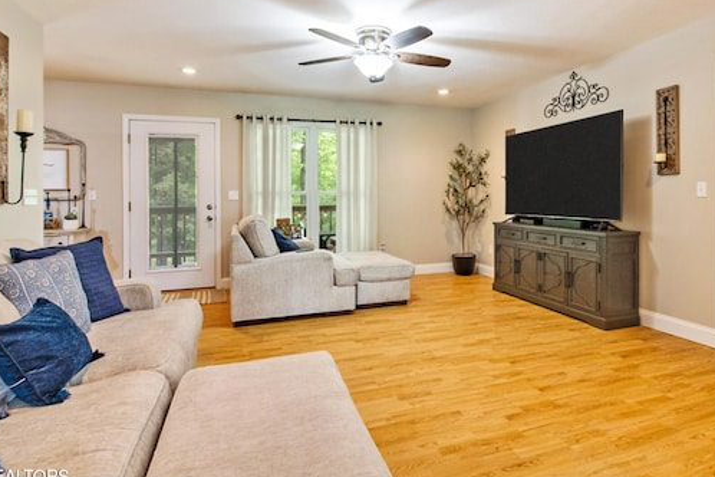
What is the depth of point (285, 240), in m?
4.422
